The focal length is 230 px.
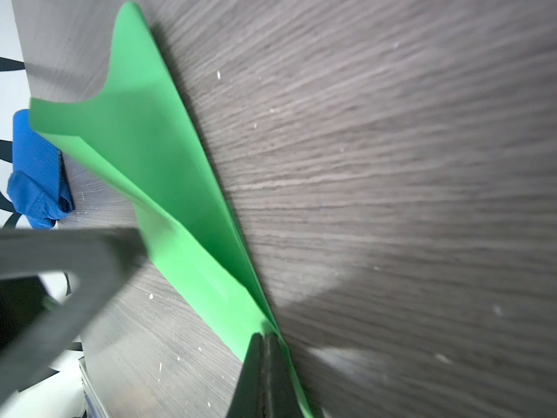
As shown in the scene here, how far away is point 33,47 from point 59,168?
0.568ft

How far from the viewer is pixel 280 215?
83mm

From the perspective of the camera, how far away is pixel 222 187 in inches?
3.89

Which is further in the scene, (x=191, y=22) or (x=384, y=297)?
(x=191, y=22)

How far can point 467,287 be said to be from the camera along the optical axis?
0.05 m

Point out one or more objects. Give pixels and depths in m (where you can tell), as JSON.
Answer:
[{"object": "creased paper", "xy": [166, 180]}, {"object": "blue cloth cap", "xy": [37, 170], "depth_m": 0.298}]

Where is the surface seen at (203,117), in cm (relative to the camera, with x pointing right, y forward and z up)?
(-3.3, 10.0, 3.7)

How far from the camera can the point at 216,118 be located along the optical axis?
0.10 meters

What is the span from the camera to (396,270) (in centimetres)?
6.1

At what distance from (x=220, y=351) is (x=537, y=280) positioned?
12.3 cm

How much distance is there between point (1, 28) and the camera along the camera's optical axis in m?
0.41

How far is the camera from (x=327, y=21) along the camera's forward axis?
0.06m

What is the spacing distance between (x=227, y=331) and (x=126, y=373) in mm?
231

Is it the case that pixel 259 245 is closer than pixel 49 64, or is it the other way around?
pixel 259 245

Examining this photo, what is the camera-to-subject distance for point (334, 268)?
0.238 feet

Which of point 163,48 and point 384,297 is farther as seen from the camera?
point 163,48

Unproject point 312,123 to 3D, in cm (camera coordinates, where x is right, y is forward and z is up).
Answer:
(1.0, 7.0, 2.4)

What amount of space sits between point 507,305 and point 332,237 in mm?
39
